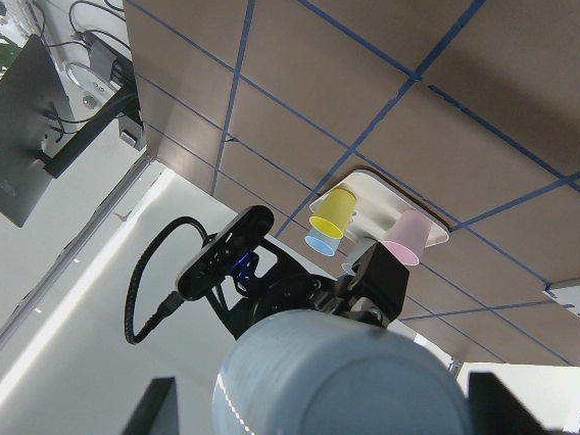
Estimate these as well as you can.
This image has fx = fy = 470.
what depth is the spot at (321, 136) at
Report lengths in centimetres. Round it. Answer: 84cm.
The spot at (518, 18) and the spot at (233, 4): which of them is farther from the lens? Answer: The spot at (233, 4).
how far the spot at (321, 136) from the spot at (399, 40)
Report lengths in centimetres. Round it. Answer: 30cm.
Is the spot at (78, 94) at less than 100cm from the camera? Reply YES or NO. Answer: NO.
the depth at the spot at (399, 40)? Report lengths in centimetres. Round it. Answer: 57cm.
